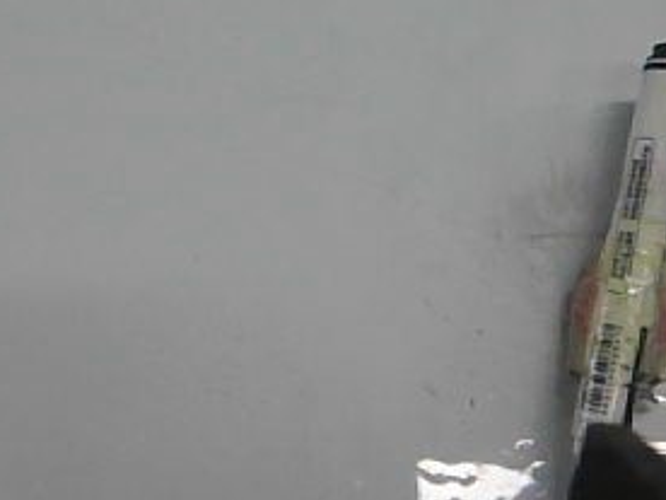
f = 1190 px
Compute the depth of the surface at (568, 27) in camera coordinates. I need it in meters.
0.366 m
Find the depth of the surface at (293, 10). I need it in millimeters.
366 mm
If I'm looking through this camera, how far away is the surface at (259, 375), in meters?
0.350 m
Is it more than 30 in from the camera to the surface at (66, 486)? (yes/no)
no
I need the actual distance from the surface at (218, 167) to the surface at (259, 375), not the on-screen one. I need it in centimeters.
6.3 cm
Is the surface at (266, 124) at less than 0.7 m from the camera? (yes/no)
yes
